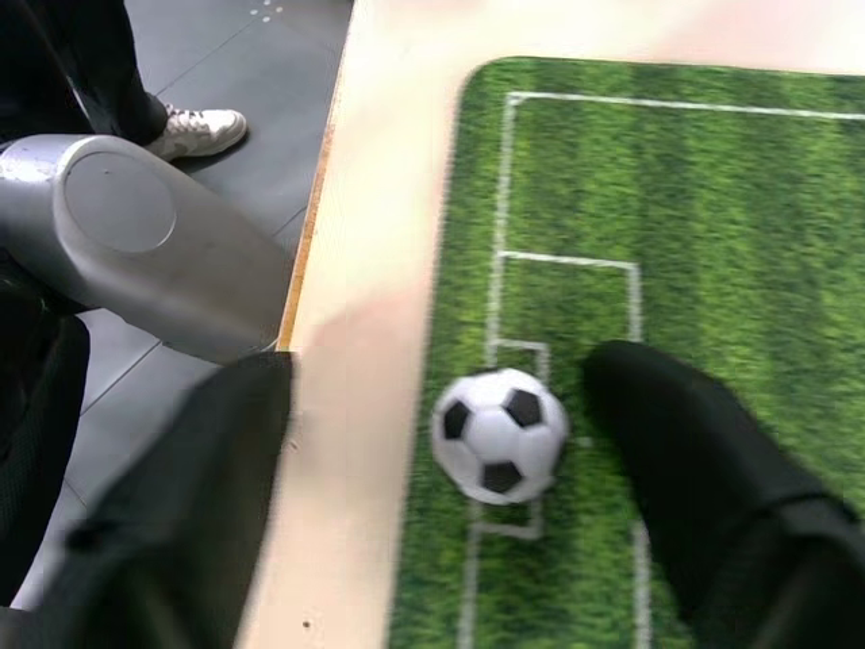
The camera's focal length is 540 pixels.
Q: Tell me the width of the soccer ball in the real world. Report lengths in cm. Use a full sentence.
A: The soccer ball has a width of 2.4 cm.
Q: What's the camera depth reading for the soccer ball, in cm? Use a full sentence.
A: The distance from the camera to the soccer ball is 9.0 cm.
